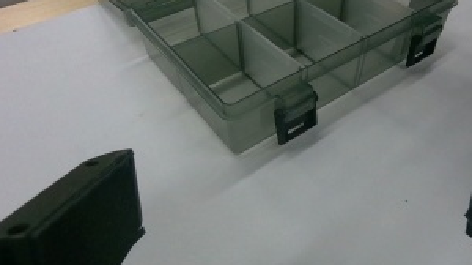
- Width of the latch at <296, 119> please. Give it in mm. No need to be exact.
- 27mm.
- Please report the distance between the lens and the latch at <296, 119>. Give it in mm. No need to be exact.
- 190mm.
